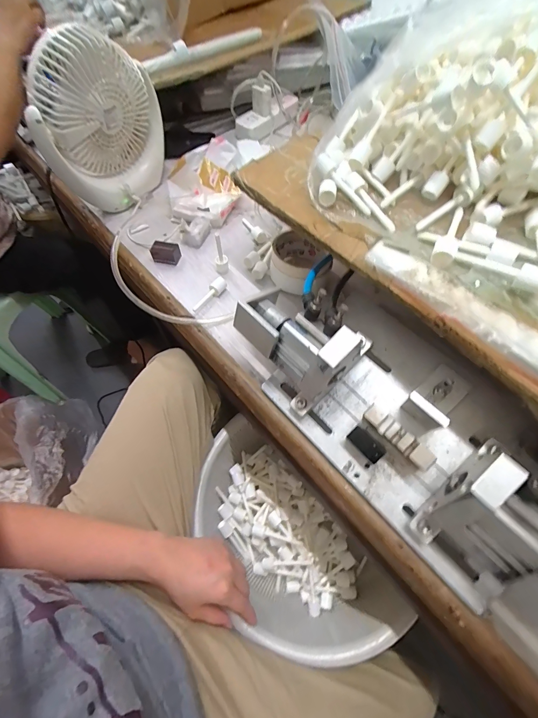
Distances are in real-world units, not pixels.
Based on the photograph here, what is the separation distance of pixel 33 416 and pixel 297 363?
0.59 m

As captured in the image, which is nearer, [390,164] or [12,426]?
[390,164]

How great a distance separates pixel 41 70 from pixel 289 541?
731 mm

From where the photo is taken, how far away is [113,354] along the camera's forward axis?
116.0 centimetres

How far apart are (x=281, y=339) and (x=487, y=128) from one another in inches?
10.58

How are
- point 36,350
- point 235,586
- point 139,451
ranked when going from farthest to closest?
1. point 36,350
2. point 139,451
3. point 235,586

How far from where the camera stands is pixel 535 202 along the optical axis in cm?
30.6

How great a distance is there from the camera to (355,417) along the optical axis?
328 millimetres

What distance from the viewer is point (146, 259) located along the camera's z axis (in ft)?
1.62

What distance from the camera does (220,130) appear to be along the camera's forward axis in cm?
68.6

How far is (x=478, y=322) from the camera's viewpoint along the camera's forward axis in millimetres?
234

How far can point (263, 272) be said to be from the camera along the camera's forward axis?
458 millimetres

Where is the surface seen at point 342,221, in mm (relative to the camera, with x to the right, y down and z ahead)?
(74, -138, 315)

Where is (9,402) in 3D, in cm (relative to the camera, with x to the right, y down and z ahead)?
(-54.0, 9.1, 65.2)

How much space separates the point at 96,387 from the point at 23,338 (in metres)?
0.30

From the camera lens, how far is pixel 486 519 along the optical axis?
23.0 cm

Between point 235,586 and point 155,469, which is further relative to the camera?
point 155,469

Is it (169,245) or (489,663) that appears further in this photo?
(169,245)

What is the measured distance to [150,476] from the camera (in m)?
0.43

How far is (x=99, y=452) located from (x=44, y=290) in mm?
659

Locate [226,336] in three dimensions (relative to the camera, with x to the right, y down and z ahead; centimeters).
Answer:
(-5.8, -3.0, 42.7)

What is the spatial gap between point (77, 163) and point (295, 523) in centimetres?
65.9

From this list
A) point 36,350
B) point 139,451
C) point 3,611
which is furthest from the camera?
point 36,350
